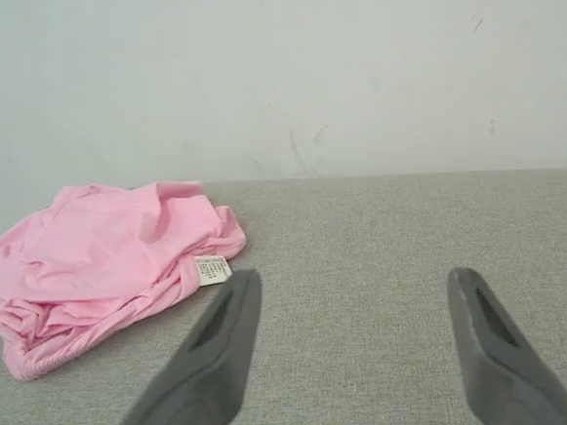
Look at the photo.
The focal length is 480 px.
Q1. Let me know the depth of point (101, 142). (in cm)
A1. Depth: 70.7 centimeters.

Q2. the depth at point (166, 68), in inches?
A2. Close to 24.8 inches.

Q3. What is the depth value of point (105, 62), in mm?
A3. Looks like 639 millimeters.

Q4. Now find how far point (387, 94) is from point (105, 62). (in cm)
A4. My estimate is 35.0 centimeters.

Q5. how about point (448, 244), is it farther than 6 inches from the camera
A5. yes

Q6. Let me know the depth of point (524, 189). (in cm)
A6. That's 41.5 centimeters.

